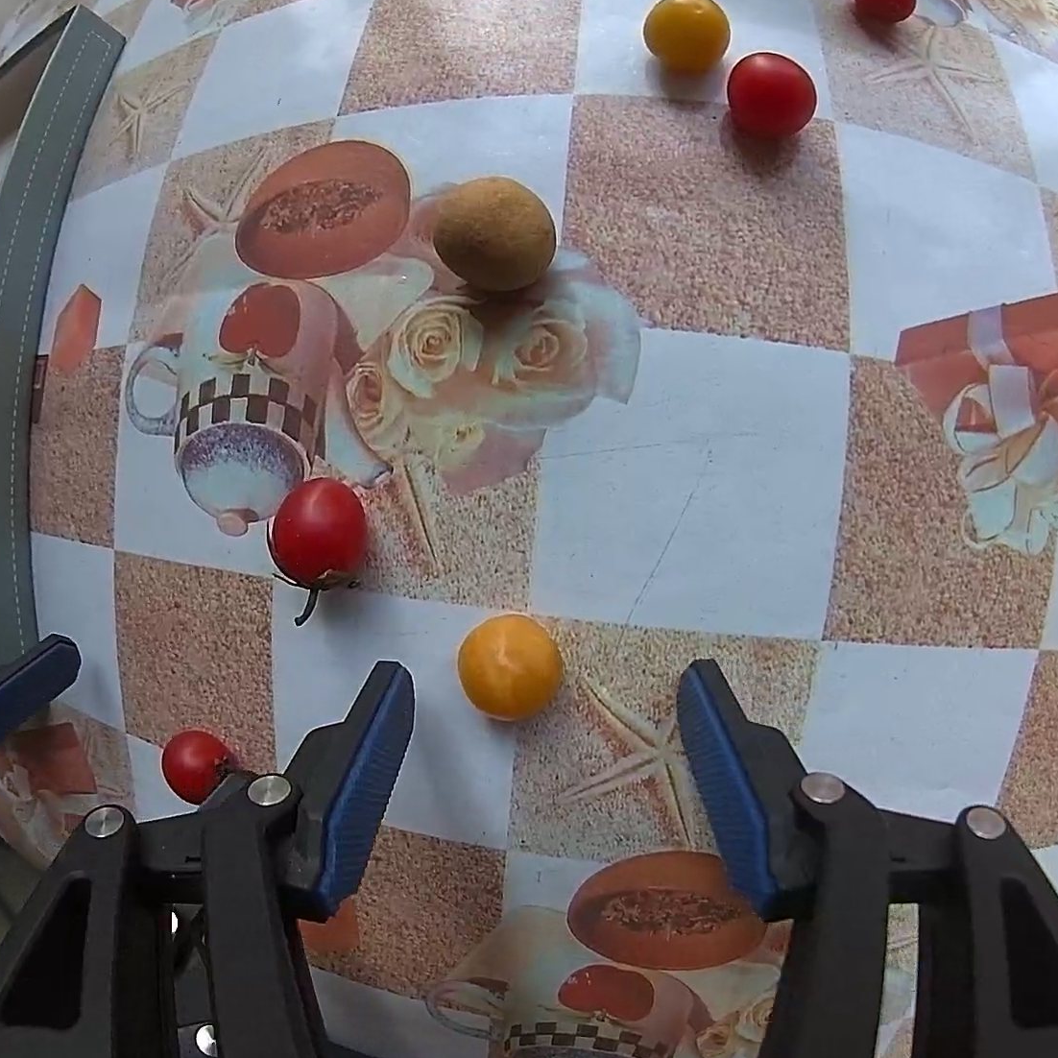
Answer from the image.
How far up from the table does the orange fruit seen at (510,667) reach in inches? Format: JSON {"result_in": 0.7}
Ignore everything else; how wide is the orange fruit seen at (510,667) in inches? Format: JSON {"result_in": 0.8}
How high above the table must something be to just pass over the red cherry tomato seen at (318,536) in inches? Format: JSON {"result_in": 0.7}
